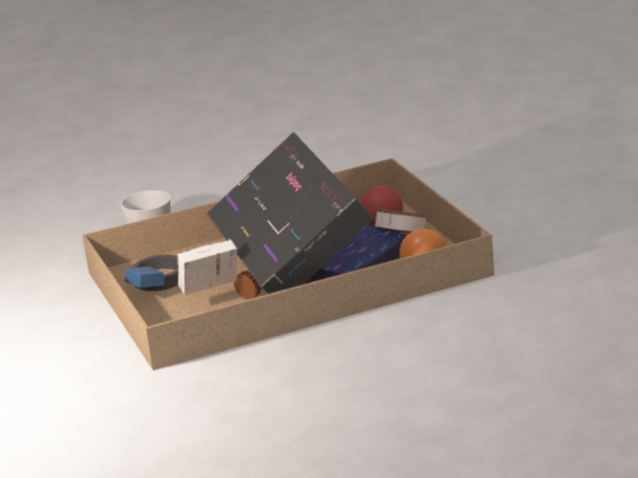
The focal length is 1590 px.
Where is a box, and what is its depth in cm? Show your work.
Pixel: (207, 267)
Opposite edges: (179, 274), (236, 259)
Span in the image = sqrt((236 - 179)^2 + (274 - 259)^2) = 59 px
Real span: about 9.9 cm
Distance = focal length * real span / span in the image = 1590 * 9.9 / 59 = 266.8 cm
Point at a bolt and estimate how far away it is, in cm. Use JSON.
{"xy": [246, 286], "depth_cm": 264.8}
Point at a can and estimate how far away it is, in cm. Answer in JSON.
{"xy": [399, 221], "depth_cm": 271.3}
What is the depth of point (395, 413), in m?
2.297
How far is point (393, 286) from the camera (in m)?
2.592
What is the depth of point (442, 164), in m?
3.109
